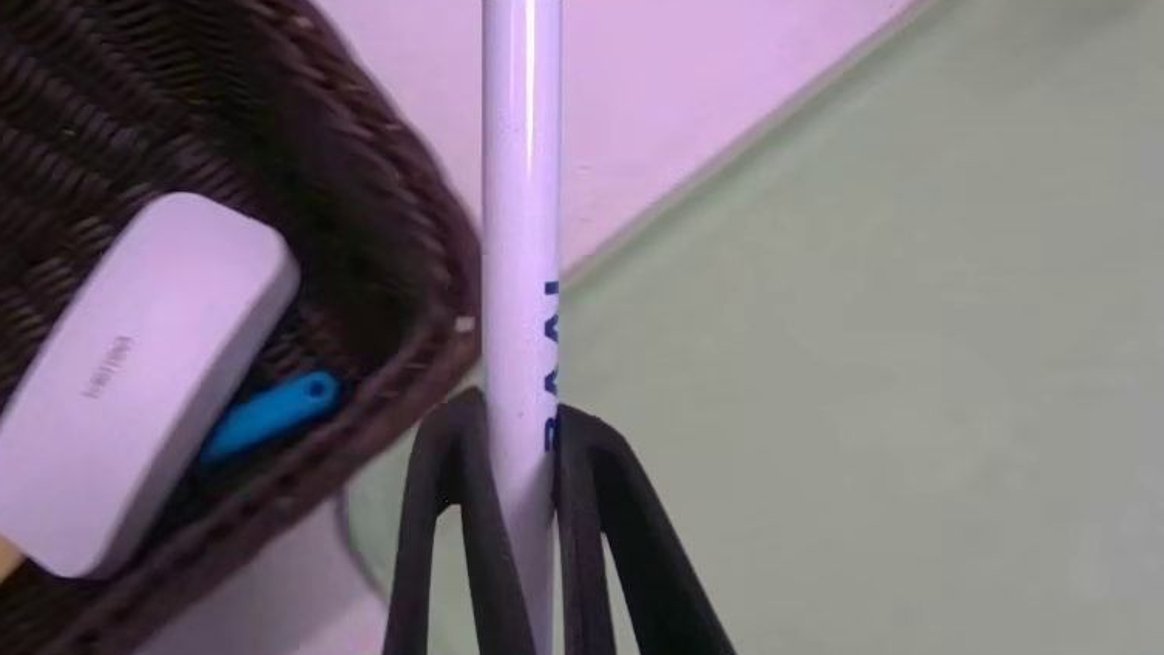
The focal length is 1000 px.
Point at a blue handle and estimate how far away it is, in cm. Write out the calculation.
Position in the image: (300, 400)
Edges: (205, 443), (337, 384)
Size in the image = √((337 - 205)² + (443 - 384)²) = 145 px
Physical size ≈ 4.9 cm
Depth = focal length · physical size / size in the image = 1000 · 4.9 / 145 = 33.8 cm
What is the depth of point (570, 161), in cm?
35.1
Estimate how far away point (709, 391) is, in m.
0.33
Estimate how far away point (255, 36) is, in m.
0.27
